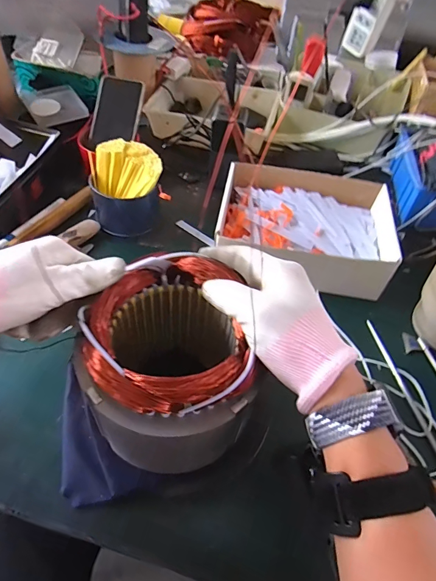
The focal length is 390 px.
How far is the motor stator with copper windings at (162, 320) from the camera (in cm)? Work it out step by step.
Edge pixels: (163, 254), (163, 474)
Actual size ~ 19.2 cm
Size in pixels = 474 - 254 = 220 px
Depth = focal length * actual size / size in pixels = 390 * 19.2 / 220 = 34.0 cm
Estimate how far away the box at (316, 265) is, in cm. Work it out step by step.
Edge pixels: (216, 222), (402, 256)
Actual size ~ 28.1 cm
Size in pixels = sqrt((402 - 216)**2 + (256 - 222)**2) = 189 px
Depth = focal length * actual size / size in pixels = 390 * 28.1 / 189 = 58.0 cm
